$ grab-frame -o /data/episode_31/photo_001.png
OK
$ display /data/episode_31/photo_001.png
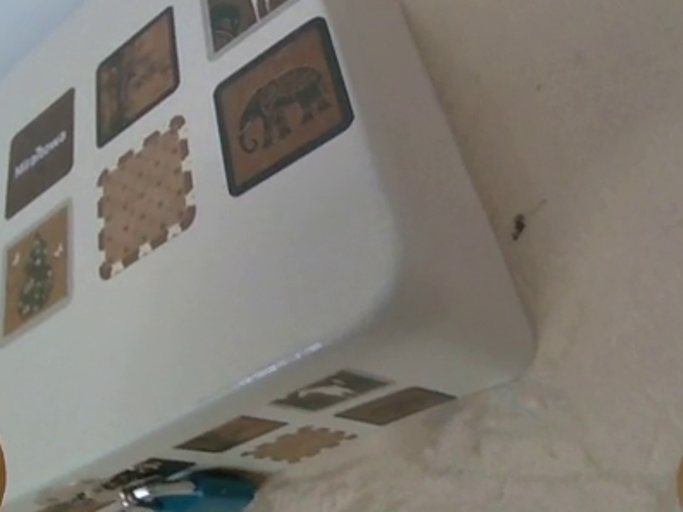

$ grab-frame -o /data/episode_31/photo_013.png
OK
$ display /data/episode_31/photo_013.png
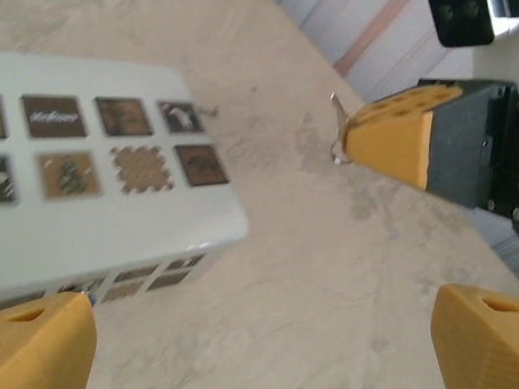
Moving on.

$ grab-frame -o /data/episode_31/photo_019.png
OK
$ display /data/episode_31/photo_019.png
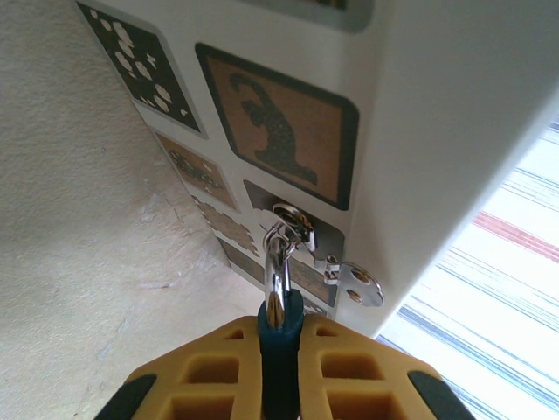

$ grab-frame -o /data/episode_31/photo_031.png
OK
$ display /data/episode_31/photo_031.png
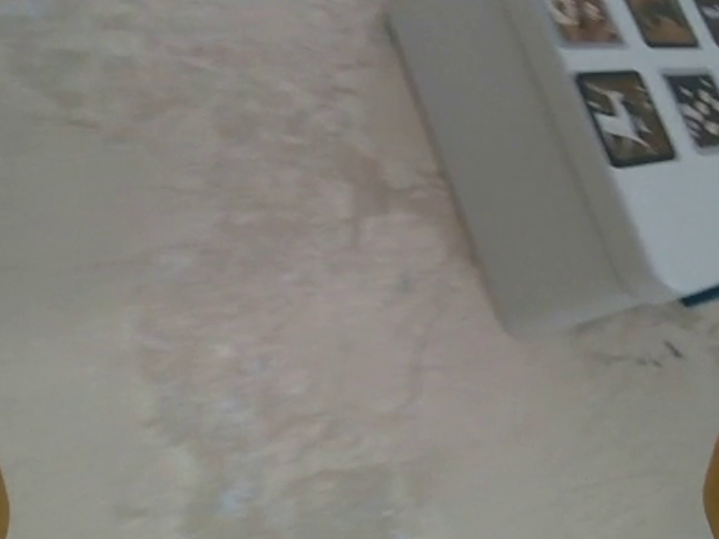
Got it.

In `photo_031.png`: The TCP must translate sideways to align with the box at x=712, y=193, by 14 centimeters right.
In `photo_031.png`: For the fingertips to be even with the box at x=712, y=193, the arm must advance 17 centimeters.
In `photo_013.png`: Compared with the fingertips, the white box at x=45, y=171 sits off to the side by 13 centimeters left.
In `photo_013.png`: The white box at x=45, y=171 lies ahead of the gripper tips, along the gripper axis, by 17 centimeters.
